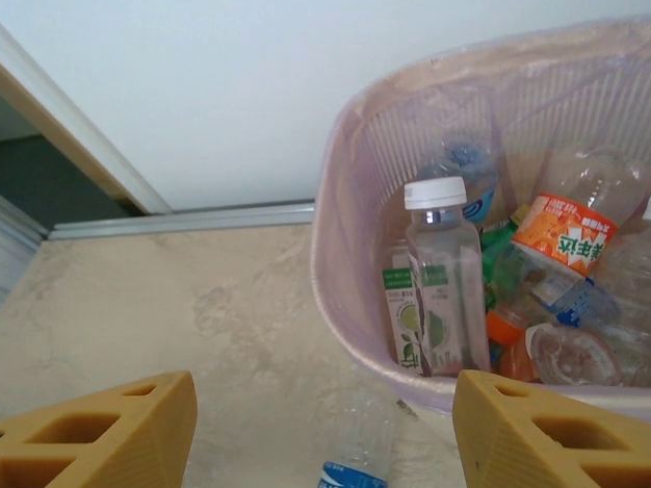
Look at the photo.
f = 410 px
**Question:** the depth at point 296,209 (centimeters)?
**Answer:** 69.1 centimeters

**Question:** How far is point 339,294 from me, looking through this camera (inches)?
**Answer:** 9.3 inches

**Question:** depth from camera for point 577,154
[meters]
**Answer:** 0.326 meters

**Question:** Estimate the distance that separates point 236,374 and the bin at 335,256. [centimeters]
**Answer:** 36.1 centimeters

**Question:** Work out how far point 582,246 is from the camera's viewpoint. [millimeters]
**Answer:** 281 millimeters

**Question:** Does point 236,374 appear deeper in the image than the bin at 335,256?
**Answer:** yes

